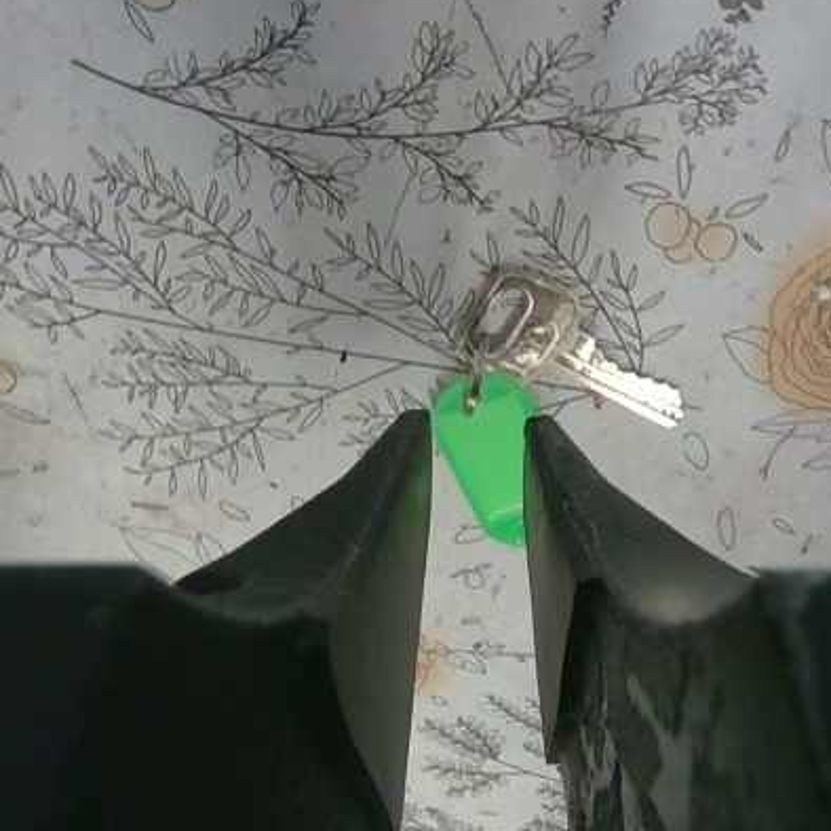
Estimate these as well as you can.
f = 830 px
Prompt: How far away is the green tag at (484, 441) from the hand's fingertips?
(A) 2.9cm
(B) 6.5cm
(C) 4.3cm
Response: A

